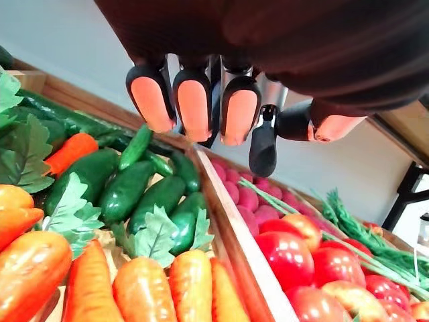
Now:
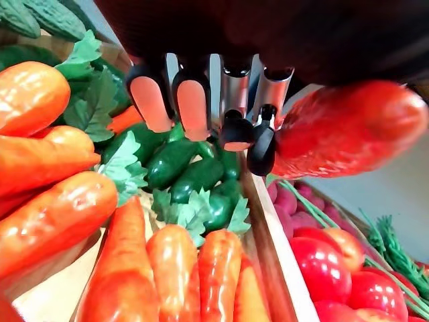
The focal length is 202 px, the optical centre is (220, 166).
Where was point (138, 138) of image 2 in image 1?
[83, 177]
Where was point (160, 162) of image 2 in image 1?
[114, 195]
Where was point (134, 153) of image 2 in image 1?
[81, 197]
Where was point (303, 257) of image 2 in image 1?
[270, 251]
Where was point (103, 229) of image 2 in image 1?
[62, 287]
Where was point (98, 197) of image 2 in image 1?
[48, 259]
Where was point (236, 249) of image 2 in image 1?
[208, 265]
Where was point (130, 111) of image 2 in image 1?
[69, 145]
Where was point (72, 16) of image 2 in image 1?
out of view
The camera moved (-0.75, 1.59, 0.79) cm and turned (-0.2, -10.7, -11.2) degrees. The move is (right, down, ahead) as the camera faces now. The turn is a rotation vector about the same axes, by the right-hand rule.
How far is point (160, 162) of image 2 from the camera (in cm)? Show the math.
Match in image 1: (114, 195)
Lens distortion: small
With the camera's turn undone = (114, 195) rotated by (0.2, 10.7, 11.2) degrees = (155, 176)
Parallax in y = 176 − 162 = 14 px
Pixels from centre = 176 − 166 = 10 px
Depth = (focal length × move down − pixels from centre × move ahead) / parallax = (202 × 1.59 − 10 × 0.79) / 14 = (321.18 − 7.9) / 14 = 313.28 / 14 = 22.4 cm
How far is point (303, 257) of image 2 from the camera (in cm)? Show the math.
Match in image 1: (270, 251)
Lens distortion: small
With the camera's turn undone = (270, 251) rotated by (0.2, 10.7, 11.2) degrees = (293, 267)
Parallax in x = 293 − 303 = -10 px
Pixels from centre = 293 − 220 = 73 px
Depth = (focal length × move right − pixels from centre × move ahead) / parallax = (202 × (-0.75) − 73 × 0.79) / (-10) = (-151.5 − 57.67) / (-10) = -209.17 / (-10) = 20.9 cm
